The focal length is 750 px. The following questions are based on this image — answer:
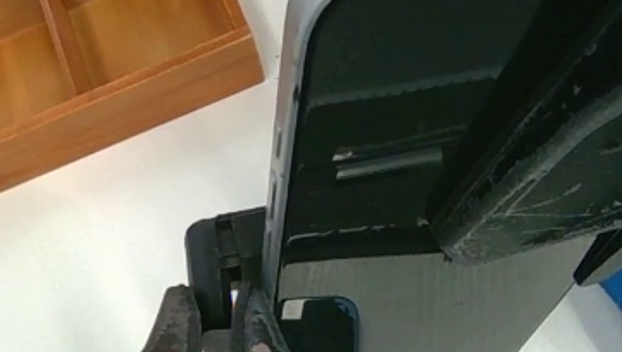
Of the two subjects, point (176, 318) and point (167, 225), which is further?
point (167, 225)

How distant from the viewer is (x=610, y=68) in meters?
0.096

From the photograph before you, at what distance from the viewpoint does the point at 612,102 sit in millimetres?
96

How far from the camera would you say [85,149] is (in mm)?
382

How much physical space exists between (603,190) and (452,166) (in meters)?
0.023

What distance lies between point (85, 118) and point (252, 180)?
0.291 feet

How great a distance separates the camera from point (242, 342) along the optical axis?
0.111m

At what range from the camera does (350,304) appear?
15.3 centimetres

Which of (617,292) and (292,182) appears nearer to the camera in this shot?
(292,182)

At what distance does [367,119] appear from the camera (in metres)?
0.108

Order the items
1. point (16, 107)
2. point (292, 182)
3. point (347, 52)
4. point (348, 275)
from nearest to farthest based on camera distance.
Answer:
point (347, 52) → point (292, 182) → point (348, 275) → point (16, 107)

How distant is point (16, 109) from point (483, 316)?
311mm

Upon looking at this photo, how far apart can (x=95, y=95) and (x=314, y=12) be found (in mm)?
278

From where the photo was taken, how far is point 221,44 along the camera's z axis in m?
0.350

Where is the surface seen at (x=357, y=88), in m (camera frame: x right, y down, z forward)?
(0.006, -0.011, 0.101)

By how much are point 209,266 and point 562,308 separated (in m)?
0.250

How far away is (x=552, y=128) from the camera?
106mm

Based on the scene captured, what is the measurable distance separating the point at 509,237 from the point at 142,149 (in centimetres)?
28.7

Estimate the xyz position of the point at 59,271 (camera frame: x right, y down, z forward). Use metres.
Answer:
(-0.130, 0.049, 0.370)

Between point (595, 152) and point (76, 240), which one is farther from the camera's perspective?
point (76, 240)

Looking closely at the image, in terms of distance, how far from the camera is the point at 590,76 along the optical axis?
0.099 metres

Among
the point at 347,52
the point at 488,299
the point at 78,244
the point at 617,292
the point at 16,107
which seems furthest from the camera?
the point at 16,107

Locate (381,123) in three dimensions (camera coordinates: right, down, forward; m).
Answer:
(0.010, -0.007, 0.109)
